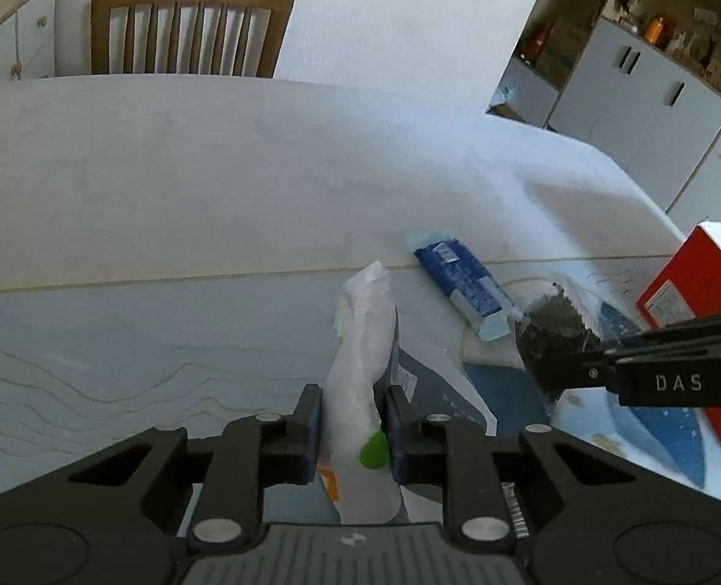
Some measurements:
I'd like to know how much farther the spot at (585, 203) is than the spot at (247, 512) from where the camera is. -> around 44.2 centimetres
Which is more close to camera, the spot at (578, 103) or the spot at (148, 281)? -> the spot at (148, 281)
nearer the camera? the spot at (142, 485) or the spot at (61, 251) -> the spot at (142, 485)
